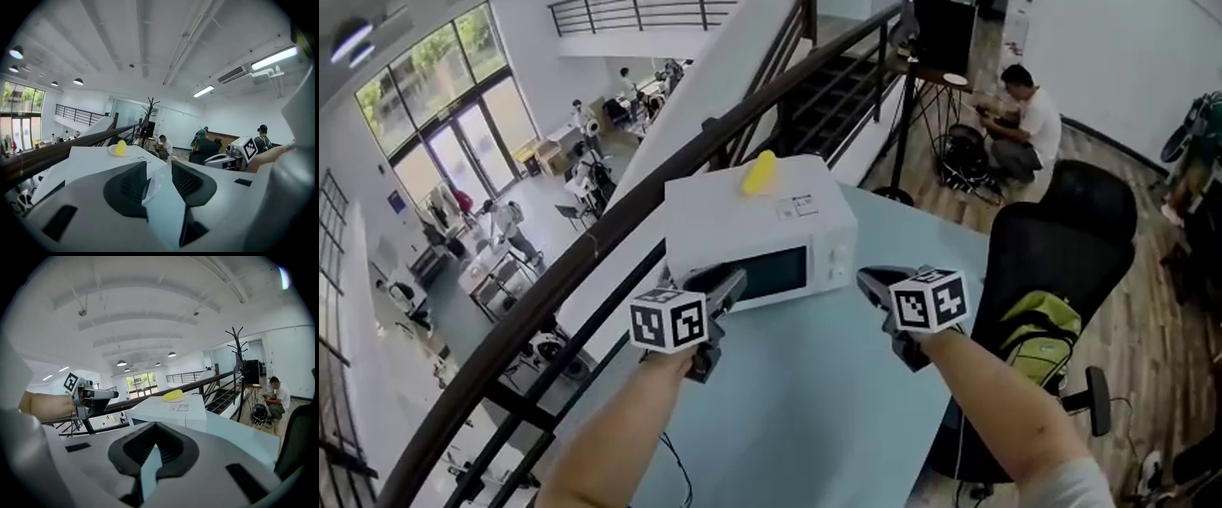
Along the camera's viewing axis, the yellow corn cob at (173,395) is 0.46 m out.
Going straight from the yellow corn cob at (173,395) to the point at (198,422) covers 0.24 m.
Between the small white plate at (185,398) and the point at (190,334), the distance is 5.06 m.
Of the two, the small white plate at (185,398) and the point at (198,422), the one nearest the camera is the point at (198,422).
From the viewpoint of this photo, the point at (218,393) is 2.89 m away.
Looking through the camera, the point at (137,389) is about 6.82 m away.
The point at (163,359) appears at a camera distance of 6.84 m.
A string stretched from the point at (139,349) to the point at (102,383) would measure 3.39 m.
